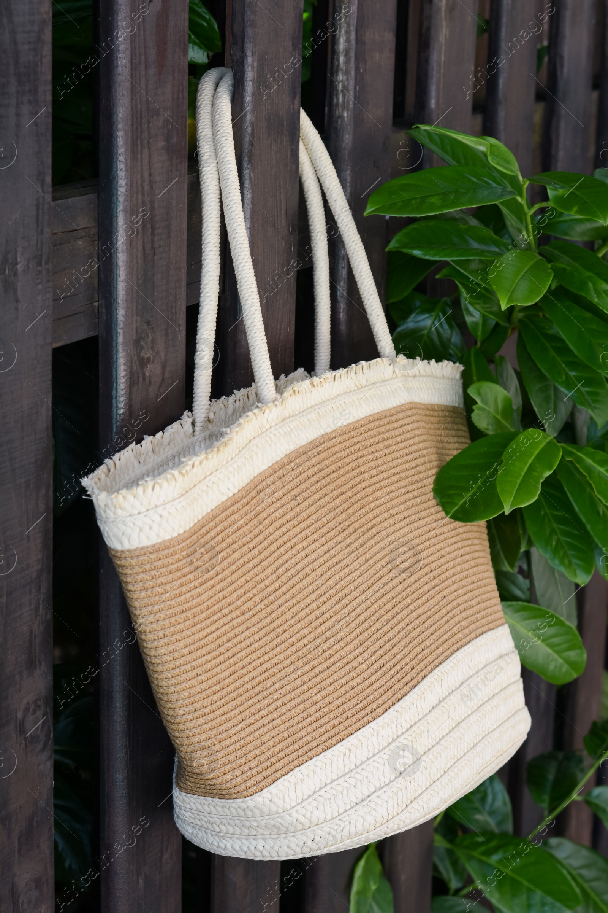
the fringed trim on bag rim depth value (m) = 0.985
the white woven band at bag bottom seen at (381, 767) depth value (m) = 1.028
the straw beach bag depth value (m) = 1.022
